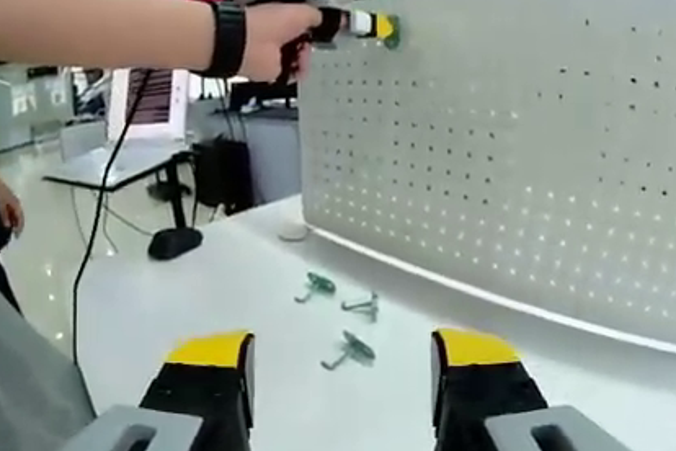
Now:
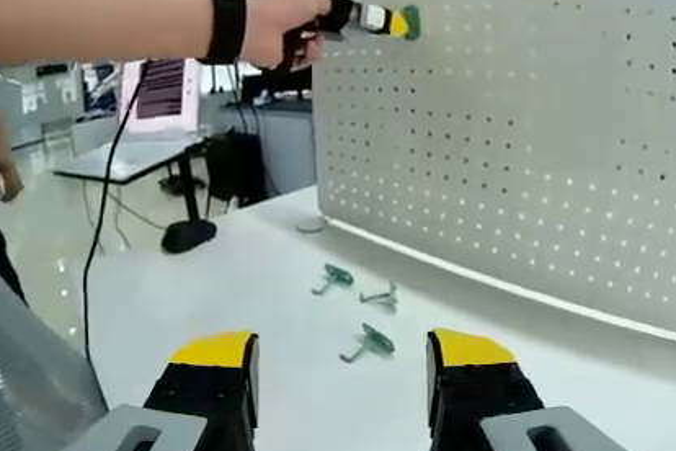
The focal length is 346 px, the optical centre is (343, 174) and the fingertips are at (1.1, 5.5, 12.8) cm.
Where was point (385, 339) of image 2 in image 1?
[365, 347]
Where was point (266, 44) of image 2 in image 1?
[265, 58]
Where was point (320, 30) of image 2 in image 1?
[313, 41]
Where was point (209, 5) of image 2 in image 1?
[211, 19]
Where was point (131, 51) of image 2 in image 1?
[133, 58]
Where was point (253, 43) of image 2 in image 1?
[253, 57]
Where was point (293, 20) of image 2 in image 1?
[288, 33]
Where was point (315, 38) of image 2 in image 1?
[304, 47]
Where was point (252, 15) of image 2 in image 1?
[251, 30]
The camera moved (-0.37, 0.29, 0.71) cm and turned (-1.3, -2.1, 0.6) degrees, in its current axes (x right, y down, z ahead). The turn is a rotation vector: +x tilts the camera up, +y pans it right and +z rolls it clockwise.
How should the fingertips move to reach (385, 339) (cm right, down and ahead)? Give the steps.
Match in image 1: (365, 347)
Lens distortion: too large to triangulate
Depth ≈ 30.4 cm
Right of the camera ≈ 4.0 cm
Down from the camera ≈ 15.9 cm
Offset = (right, down, depth) - fingertips = (4.0, 15.9, 30.4) - (1.1, 5.5, 12.8) = (2.9, 10.4, 17.6) cm
Between the fingers? no
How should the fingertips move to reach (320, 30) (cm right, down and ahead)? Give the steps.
Match in image 1: (313, 41)
Lens distortion: small
With the camera's turn undone = (313, 41) rotated by (1.3, 2.1, -0.6) degrees = (324, 33)
Shift in x = 324 - 320 = 4 px, too small to triangulate
Depth ≈ 29.6 cm
Right of the camera ≈ -2.1 cm
Down from the camera ≈ -13.1 cm
Offset = (right, down, depth) - fingertips = (-2.1, -13.1, 29.6) - (1.1, 5.5, 12.8) = (-3.2, -18.6, 16.8) cm
Between the fingers? no
